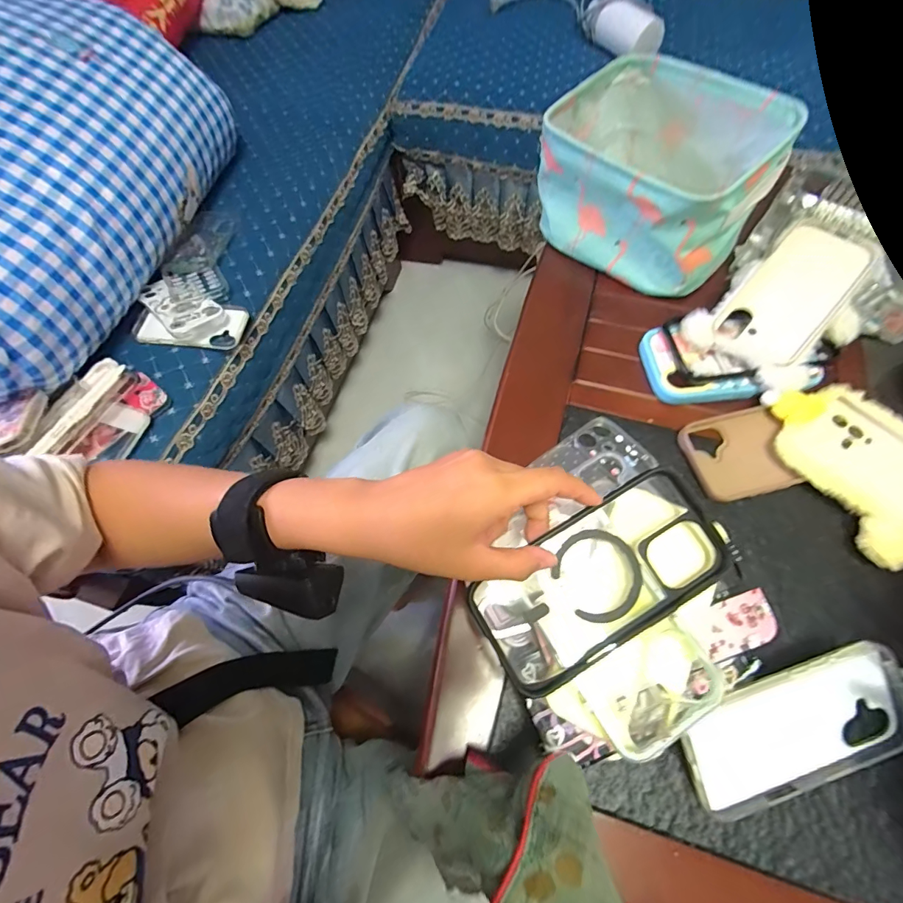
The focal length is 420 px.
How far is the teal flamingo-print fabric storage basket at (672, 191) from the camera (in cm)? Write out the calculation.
Endpoints: (701, 65), (600, 272)
Real size ≈ 24.1 cm
Apparent size = √((701 - 600)² + (272 - 65)²) = 230 px
Depth = focal length · real size / apparent size = 420 · 24.1 / 230 = 44.0 cm
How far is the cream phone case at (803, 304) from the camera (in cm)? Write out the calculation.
Endpoints: (847, 239), (748, 368)
Real size ≈ 15.0 cm
Apparent size = √((847 - 748)² + (368 - 239)²) = 163 px
Depth = focal length · real size / apparent size = 420 · 15.0 / 163 = 38.7 cm
